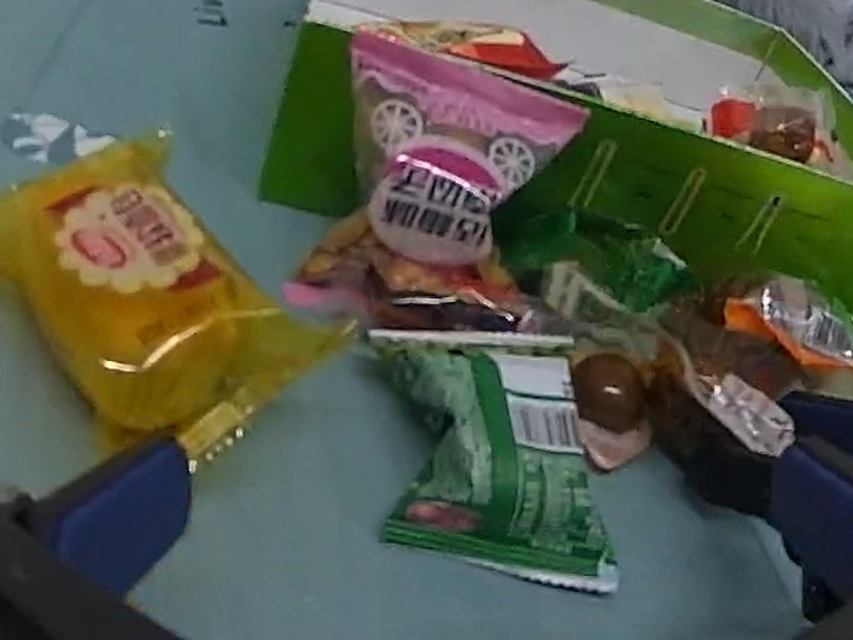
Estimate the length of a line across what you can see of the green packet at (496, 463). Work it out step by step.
Real span ≈ 5.7 cm
Opposite edges: (493, 352), (499, 571)
Span in the image = √((499 − 493)² + (571 − 352)²) = 219 px
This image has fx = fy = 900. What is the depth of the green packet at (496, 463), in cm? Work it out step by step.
Distance = focal length × real span / span in the image = 900 × 5.7 / 219 = 23.4 cm
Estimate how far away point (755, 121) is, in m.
0.379
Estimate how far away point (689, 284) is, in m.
0.304
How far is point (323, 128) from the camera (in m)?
0.292
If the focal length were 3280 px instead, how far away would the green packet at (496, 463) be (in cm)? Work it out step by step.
Distance = focal length × real span / span in the image = 3280 × 5.7 / 219 = 85.4 cm
